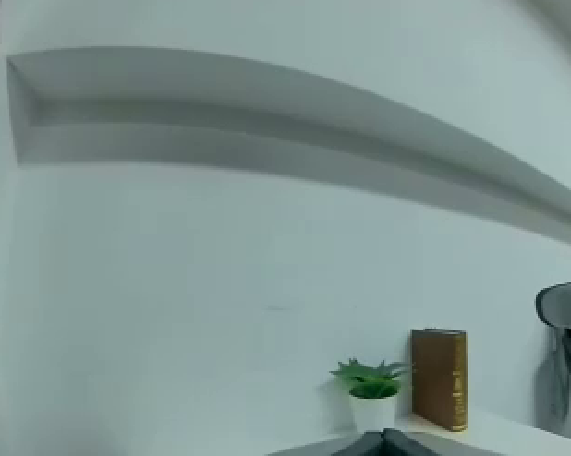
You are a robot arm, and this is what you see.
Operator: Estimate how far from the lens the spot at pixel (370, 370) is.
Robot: 54.2cm
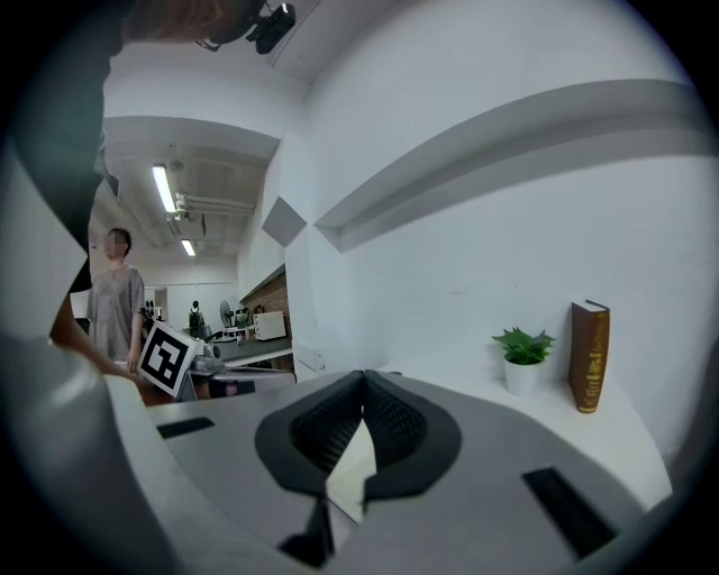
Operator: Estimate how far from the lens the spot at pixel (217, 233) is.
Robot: 332.1cm
